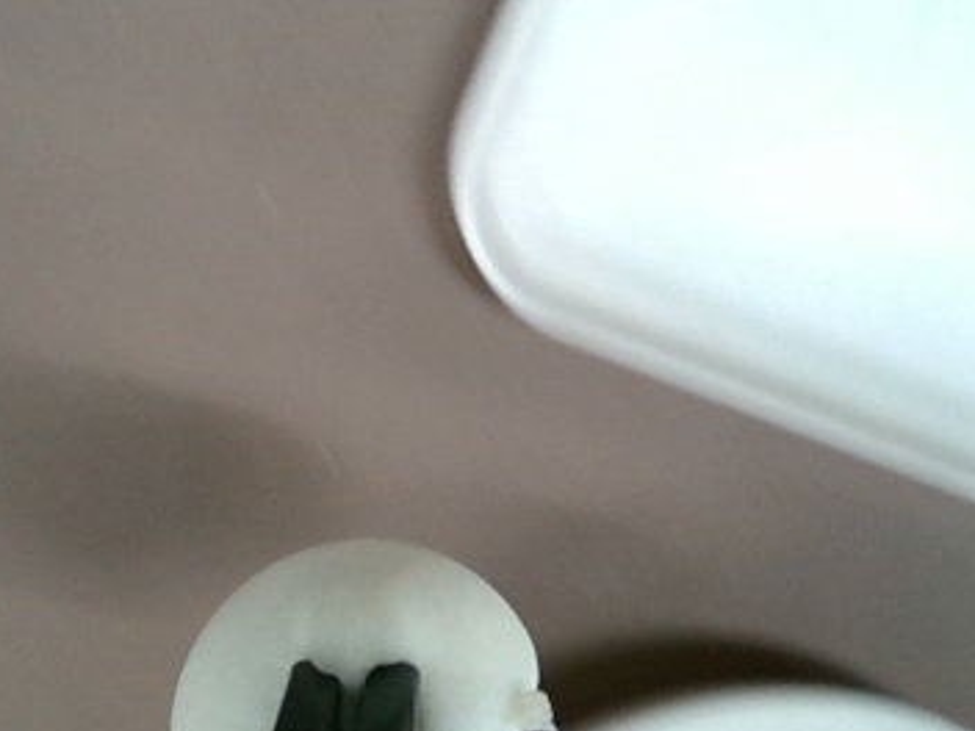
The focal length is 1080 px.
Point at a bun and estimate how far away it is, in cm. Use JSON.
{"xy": [350, 643], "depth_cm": 15.9}
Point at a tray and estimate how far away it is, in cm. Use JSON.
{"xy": [909, 159], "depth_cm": 23.5}
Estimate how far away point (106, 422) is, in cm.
23.6
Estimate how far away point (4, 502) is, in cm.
23.8
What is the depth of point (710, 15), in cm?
22.2
